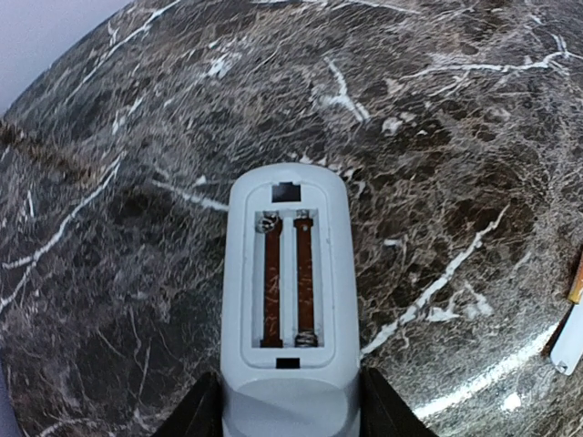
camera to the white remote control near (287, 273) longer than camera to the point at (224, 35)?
nope
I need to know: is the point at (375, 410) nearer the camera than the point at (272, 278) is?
yep
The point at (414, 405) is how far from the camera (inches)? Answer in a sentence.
Its depth is about 6.2 in.
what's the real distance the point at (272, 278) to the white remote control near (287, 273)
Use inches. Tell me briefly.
Around 0.2 in, point to point.
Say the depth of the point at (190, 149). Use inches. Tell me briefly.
Close to 9.3 in.
